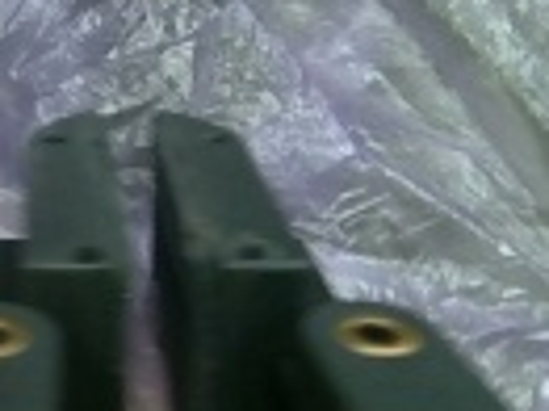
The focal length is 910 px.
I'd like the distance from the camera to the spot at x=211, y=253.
about 82 millimetres

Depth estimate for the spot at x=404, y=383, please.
about 70 millimetres

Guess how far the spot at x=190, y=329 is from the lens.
about 81 millimetres

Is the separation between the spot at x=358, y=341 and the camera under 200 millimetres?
yes

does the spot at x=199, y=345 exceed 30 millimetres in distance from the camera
yes

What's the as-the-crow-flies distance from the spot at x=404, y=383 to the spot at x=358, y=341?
about 6 millimetres

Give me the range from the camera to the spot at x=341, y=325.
about 76 millimetres

